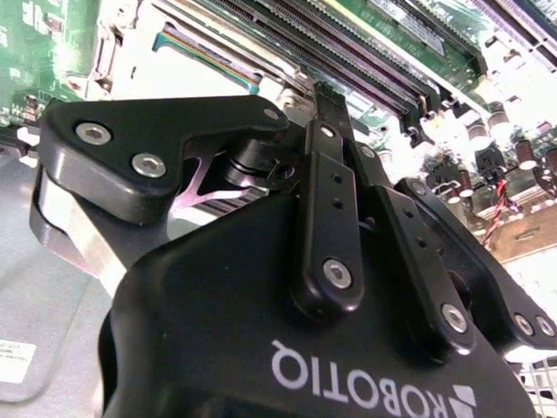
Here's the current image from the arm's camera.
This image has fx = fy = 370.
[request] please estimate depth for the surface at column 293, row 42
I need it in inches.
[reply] 5.2 inches from the camera.
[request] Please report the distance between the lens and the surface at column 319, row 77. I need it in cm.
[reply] It's 14.4 centimeters away.
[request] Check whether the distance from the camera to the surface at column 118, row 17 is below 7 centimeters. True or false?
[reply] False.
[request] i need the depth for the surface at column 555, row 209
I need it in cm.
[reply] 16.5 centimeters.
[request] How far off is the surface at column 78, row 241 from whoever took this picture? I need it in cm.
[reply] 7.6 centimeters or so.
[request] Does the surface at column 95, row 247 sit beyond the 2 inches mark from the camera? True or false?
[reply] True.
